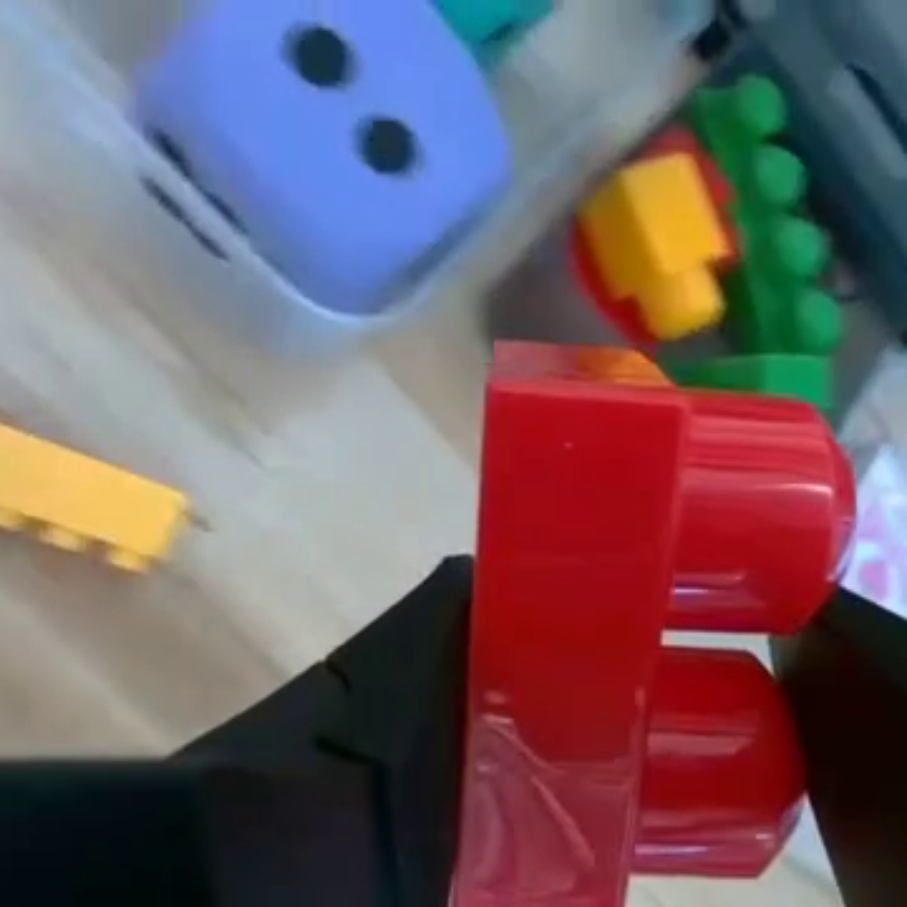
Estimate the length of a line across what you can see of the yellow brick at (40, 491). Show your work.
Actual size ≈ 2.5 cm
Endpoints: (27, 533), (57, 445)
Apparent size = sqrt((57 - 27)^2 + (533 - 445)^2) = 93 px
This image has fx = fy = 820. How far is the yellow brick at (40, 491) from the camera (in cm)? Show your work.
Depth = focal length * actual size / apparent size = 820 * 2.5 / 93 = 22.0 cm
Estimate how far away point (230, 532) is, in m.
0.262
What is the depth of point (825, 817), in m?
0.088
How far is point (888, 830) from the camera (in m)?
0.075
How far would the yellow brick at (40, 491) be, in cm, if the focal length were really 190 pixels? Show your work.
Depth = focal length * actual size / apparent size = 190 * 2.5 / 93 = 5.1 cm
